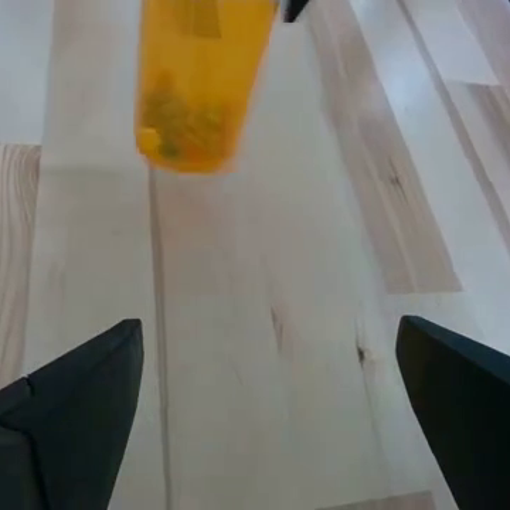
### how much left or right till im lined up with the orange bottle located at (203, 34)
0.017m to the left

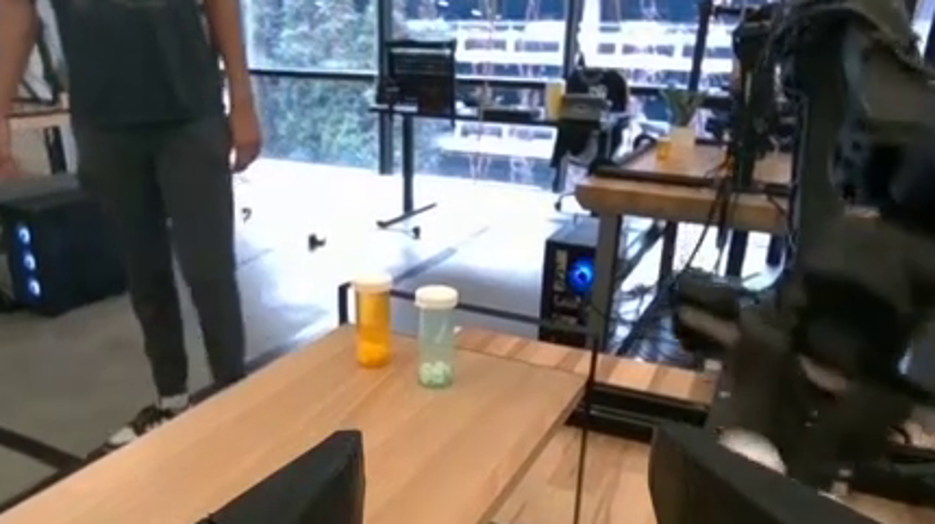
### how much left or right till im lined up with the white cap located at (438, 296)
0.014m to the left

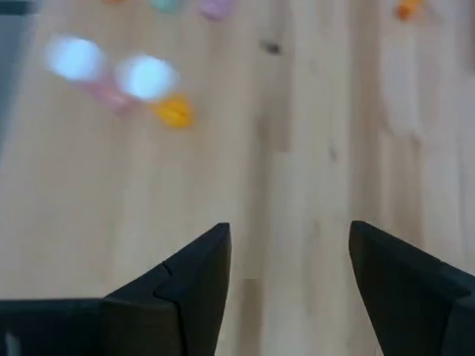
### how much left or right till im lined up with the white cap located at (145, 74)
0.076m to the left

